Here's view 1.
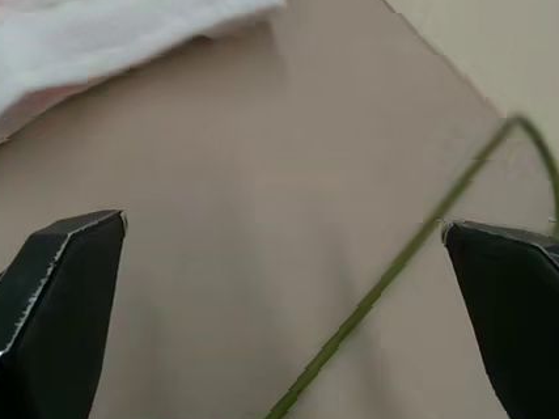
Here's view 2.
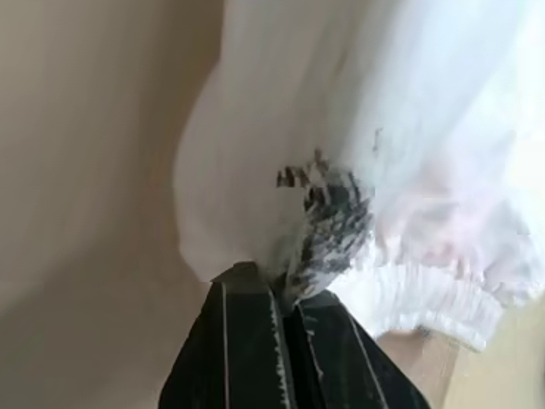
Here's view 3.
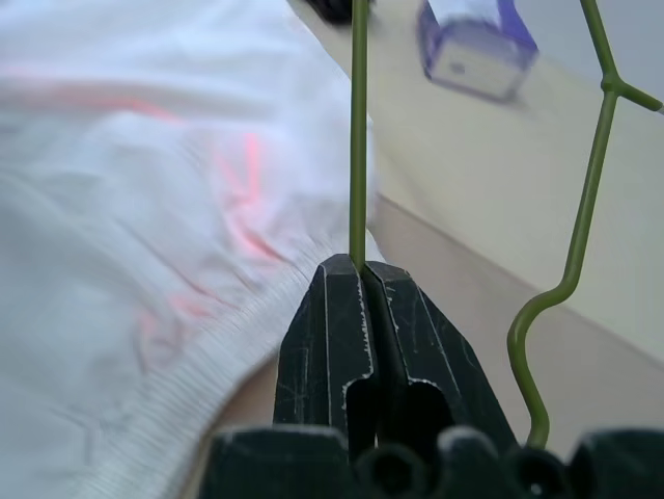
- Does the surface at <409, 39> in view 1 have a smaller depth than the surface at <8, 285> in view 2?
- No
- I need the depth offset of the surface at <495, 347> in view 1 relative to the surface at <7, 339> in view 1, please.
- Approximately 3.1 cm
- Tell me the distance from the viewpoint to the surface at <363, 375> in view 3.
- Approximately 5.9 cm
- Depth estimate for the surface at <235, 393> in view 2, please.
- Approximately 6.0 cm
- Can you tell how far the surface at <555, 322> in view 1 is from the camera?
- Approximately 7.1 cm
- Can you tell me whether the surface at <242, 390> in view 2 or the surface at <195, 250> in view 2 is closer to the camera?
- The surface at <242, 390> in view 2
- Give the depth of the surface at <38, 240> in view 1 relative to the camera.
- Approximately 7.1 cm
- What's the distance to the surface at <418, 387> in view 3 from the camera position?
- Approximately 5.9 cm
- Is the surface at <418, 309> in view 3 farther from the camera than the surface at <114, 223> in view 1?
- No
